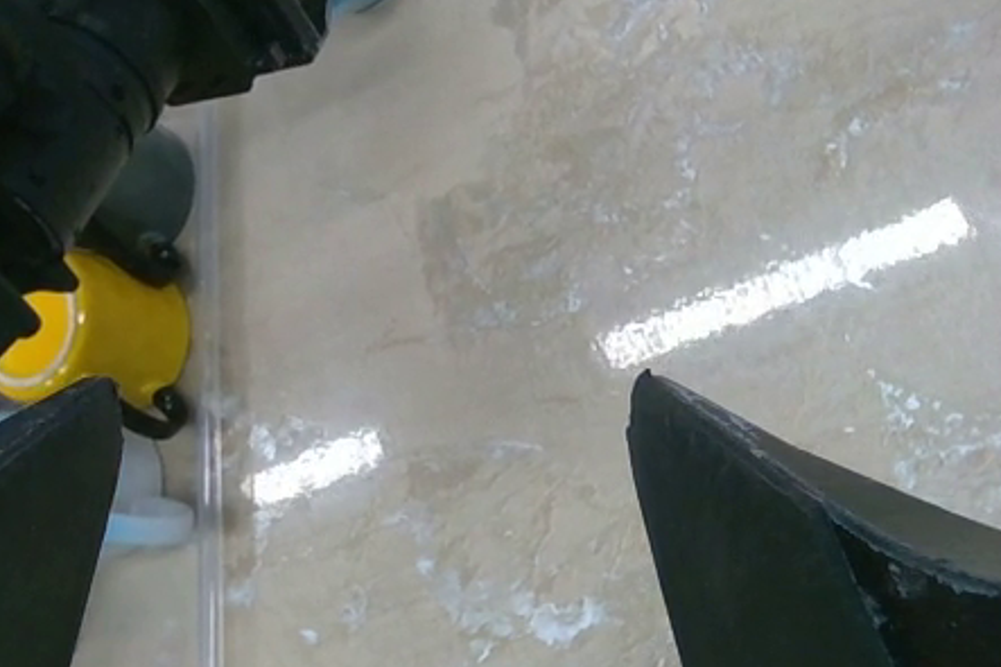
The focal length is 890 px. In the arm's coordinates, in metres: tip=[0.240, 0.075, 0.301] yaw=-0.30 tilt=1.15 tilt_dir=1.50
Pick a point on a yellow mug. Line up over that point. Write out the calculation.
Yellow mug: pixel (123, 328)
Spot straight below the gripper: (670, 456)
Offset right in the picture ≈ -0.263 m
Offset up in the picture ≈ 0.069 m
Picture right, in the arm's axes = (cos(yaw), sin(yaw)) = (cos(-0.30), sin(-0.30)) = (0.955, -0.296)
Picture up, in the arm's axes = (-sin(yaw), cos(yaw)) = (0.296, 0.955)
Move = offset right × picture right + offset up × picture up = -0.263 × (0.955, -0.296) + 0.069 × (0.296, 0.955) = (-0.231, 0.144) m
Target = tip + move = (0.240, 0.075) + (-0.231, 0.144) = (0.009, 0.219) m
Length of the move = √((-0.231)² + 0.144²) = 0.272 m
Lined up to begin with (within 0.02 m)? 0.272 ≥ 0.02, so no
